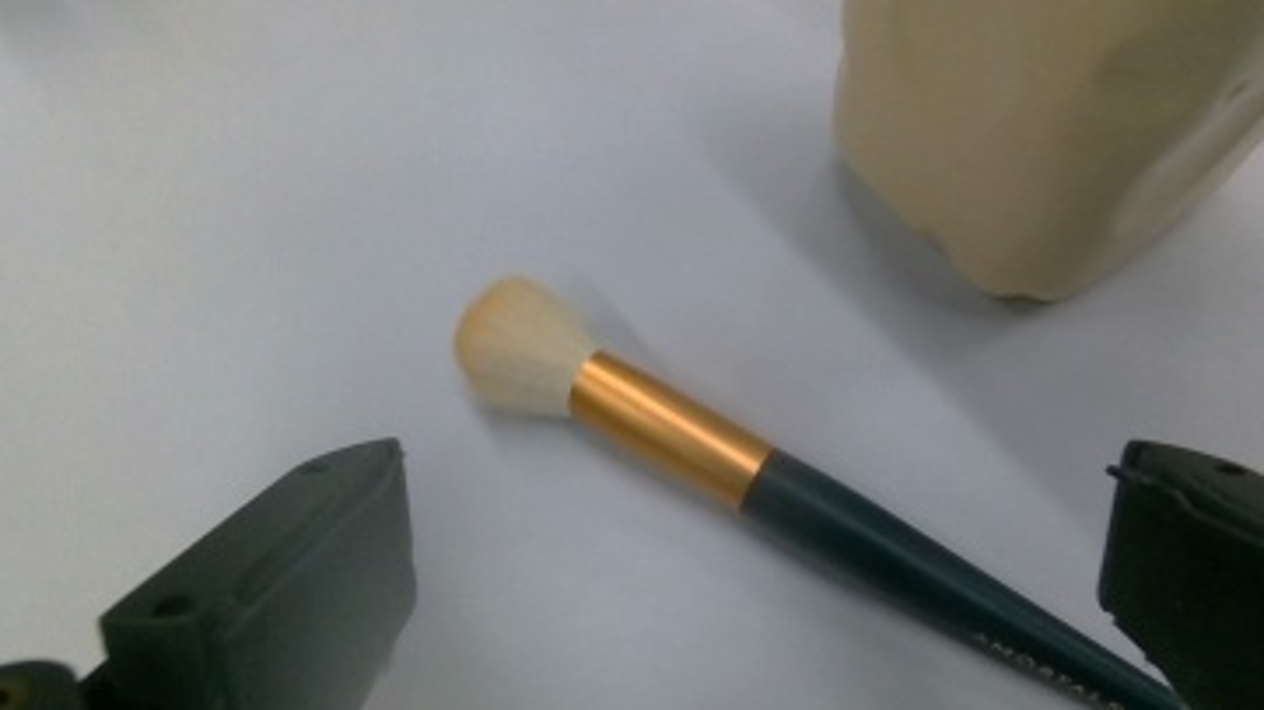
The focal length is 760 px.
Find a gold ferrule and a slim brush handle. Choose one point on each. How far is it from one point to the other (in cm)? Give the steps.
Gold ferrule: at (632, 407), depth ≈ 17.2 cm
Slim brush handle: at (800, 501), depth ≈ 16.3 cm
Offset across the image ≈ 4.2 cm
Depth offset = 17.2 - 16.3 = 0.9 cm
Total distance = √(offset across the image² + depth offset²) = √(4.2² + 0.9²) = 4.3 cm
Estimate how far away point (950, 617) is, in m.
0.16
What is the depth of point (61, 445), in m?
0.20
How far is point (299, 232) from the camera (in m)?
0.22
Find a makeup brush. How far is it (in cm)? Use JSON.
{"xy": [533, 358], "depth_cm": 17.1}
